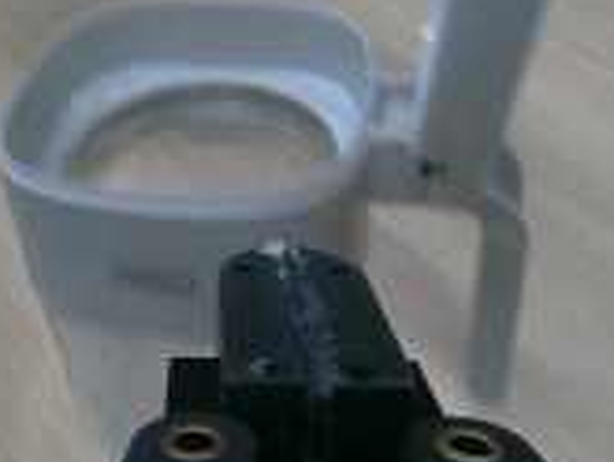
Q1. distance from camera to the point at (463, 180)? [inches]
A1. around 5.8 in

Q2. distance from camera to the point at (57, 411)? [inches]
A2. around 8.8 in

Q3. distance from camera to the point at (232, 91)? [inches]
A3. around 7.5 in

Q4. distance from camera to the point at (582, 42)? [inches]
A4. around 14.8 in

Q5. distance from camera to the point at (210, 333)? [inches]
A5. around 6.2 in

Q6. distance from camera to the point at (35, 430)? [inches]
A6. around 8.6 in

